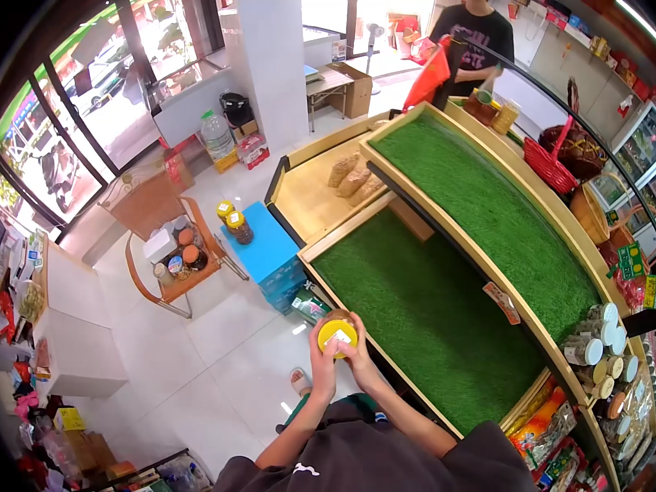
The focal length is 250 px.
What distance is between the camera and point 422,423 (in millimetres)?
356

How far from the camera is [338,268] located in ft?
3.444

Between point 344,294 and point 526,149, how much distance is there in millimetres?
923

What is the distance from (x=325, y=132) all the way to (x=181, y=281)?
2044 mm

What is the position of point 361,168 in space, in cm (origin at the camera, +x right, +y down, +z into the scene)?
(15.8, -37.5, 117.9)

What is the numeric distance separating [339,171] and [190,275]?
972 millimetres

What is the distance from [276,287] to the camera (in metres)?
1.184

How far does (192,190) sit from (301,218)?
4.463 ft

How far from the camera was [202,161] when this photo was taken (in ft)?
7.289

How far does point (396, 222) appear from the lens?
1.076 meters

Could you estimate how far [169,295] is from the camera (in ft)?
3.949

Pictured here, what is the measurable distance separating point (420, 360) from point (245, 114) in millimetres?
2210

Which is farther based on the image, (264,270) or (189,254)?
(189,254)

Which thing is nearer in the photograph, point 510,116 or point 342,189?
point 510,116

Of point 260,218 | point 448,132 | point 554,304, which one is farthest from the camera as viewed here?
point 260,218

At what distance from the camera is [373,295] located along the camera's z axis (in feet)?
3.244

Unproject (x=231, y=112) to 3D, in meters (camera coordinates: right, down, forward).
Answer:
(-0.838, -1.144, 1.837)

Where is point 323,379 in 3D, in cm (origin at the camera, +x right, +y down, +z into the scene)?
(-1.1, 24.1, 41.2)

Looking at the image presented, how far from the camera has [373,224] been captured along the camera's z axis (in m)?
1.098

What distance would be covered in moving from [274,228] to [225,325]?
0.867m

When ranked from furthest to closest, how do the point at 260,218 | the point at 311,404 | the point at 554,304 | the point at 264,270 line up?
the point at 260,218
the point at 264,270
the point at 554,304
the point at 311,404

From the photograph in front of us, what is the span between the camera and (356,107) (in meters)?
2.488
